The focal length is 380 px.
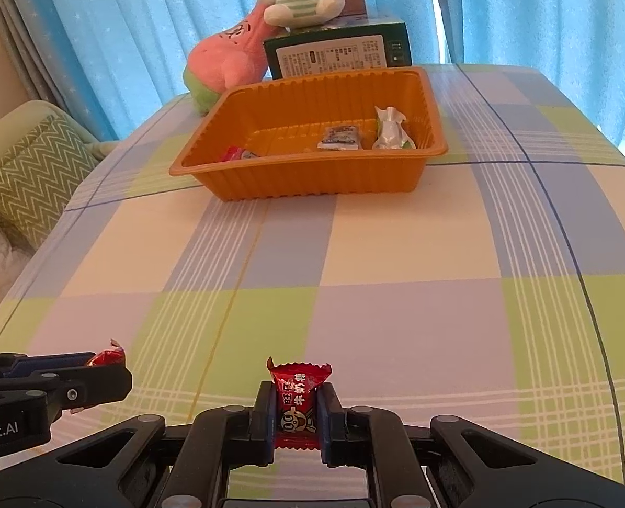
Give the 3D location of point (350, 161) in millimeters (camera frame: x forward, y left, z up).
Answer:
(348, -35, 84)

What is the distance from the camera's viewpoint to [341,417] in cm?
9.8

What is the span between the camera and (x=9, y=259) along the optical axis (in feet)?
3.076

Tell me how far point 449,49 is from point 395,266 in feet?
2.020

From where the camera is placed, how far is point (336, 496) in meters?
0.189

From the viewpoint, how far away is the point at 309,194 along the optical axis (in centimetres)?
40.6

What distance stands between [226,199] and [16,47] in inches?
60.42

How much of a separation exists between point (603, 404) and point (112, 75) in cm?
149.1

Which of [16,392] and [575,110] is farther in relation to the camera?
[575,110]

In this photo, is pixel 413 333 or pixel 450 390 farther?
pixel 413 333

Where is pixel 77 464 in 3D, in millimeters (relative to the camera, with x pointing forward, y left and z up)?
(61, 48, -42)

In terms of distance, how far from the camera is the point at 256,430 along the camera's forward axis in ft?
0.287

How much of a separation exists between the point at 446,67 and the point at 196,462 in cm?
77.4

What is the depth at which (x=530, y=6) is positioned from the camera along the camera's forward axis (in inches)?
22.94

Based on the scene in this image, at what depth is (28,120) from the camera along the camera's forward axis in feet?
3.486

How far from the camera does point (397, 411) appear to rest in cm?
22.2

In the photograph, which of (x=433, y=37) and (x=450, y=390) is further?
(x=433, y=37)
